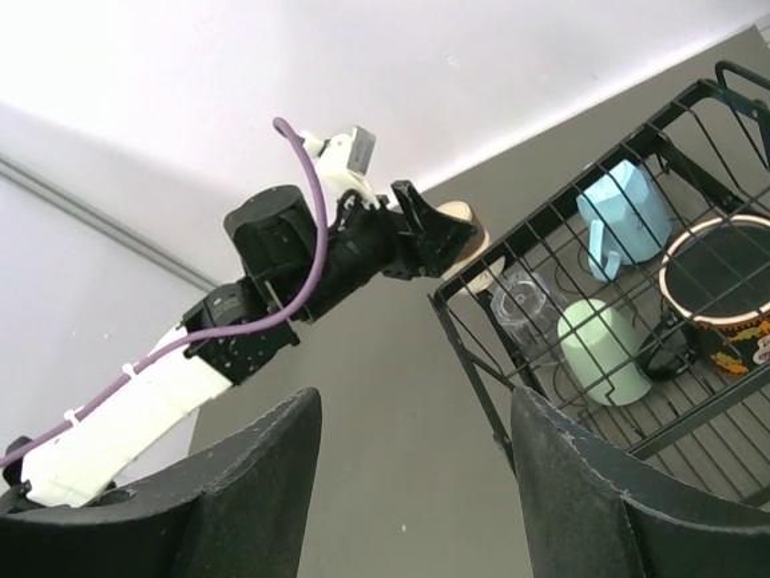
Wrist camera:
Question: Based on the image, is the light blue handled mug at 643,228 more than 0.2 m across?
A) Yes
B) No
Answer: B) No

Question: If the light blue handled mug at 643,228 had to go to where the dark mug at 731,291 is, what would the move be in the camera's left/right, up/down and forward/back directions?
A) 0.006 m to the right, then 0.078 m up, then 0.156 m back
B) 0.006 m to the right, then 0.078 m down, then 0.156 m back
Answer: B) 0.006 m to the right, then 0.078 m down, then 0.156 m back

